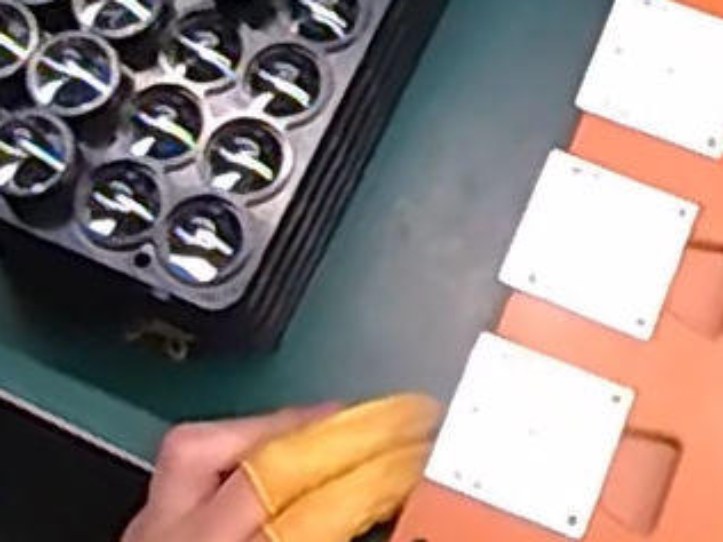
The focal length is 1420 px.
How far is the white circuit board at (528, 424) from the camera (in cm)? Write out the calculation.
Edge pixels: (449, 403), (609, 468)
Real size ≈ 4.9 cm
Apparent size = sqrt((609 - 449)^2 + (468 - 403)^2) = 173 px
Depth = focal length * real size / apparent size = 1420 * 4.9 / 173 = 40.2 cm
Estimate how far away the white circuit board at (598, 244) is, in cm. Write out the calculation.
Edge pixels: (521, 215), (674, 276)
Real size ≈ 4.9 cm
Apparent size = sqrt((674 - 521)^2 + (276 - 215)^2) = 165 px
Depth = focal length * real size / apparent size = 1420 * 4.9 / 165 = 42.2 cm
